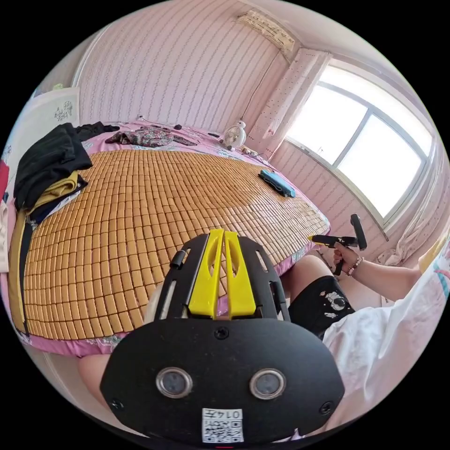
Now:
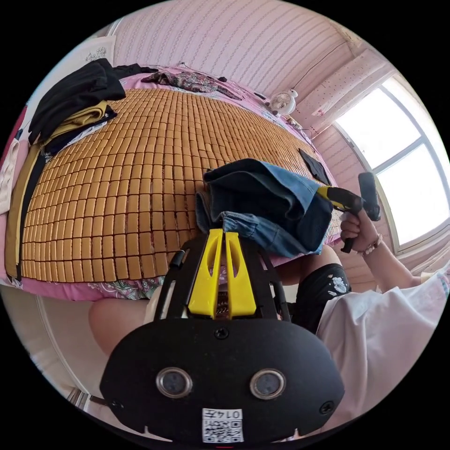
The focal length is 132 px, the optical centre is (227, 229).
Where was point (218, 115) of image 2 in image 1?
[176, 167]
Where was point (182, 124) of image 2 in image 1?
[145, 185]
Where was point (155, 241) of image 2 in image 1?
[139, 296]
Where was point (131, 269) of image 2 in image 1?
[123, 323]
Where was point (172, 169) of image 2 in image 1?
[142, 230]
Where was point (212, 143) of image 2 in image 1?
[174, 196]
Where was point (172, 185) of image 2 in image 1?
[144, 245]
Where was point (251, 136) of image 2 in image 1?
[209, 178]
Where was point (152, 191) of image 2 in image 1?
[128, 253]
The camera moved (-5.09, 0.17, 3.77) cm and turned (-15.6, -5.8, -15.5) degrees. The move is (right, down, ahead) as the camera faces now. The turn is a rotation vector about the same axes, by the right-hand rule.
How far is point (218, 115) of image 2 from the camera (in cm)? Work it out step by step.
Match in image 1: (176, 167)
Lens distortion: too large to triangulate
Depth by eye ≈ 49.4 cm
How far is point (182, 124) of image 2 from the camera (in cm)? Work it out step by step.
Match in image 1: (145, 185)
Lens distortion: too large to triangulate
Depth by eye ≈ 36.8 cm
